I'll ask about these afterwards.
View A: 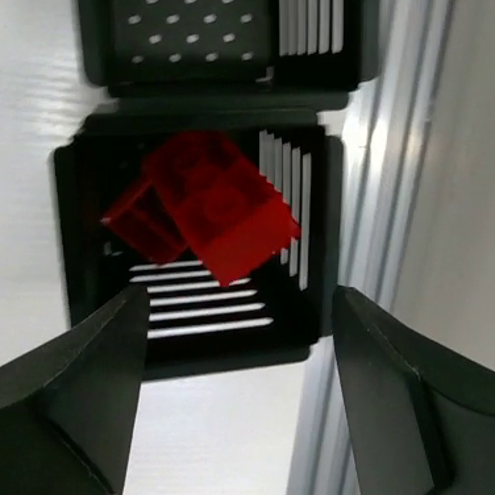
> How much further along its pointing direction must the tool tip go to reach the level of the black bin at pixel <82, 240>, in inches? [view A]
0.7
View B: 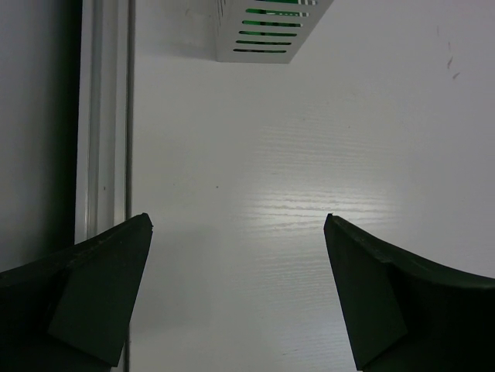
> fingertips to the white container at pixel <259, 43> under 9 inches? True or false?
true
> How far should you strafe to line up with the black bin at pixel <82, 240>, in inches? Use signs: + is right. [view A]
-1.9
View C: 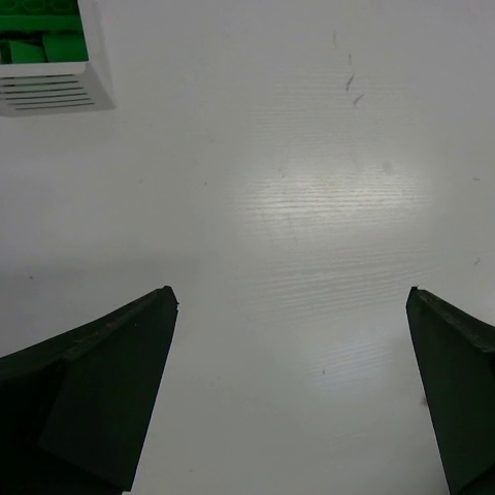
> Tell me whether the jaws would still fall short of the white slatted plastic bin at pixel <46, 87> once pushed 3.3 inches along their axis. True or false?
true
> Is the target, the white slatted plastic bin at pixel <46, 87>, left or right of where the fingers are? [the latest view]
left
